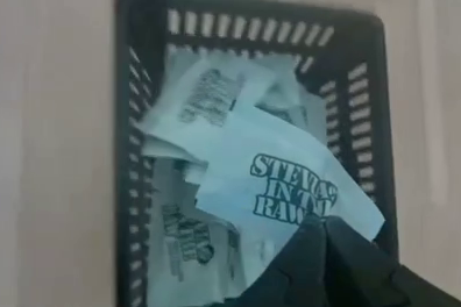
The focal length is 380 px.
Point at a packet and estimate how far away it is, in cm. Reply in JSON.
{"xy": [276, 180], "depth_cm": 15.3}
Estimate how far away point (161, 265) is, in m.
0.156
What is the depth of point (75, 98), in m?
0.177
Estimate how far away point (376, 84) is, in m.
0.169
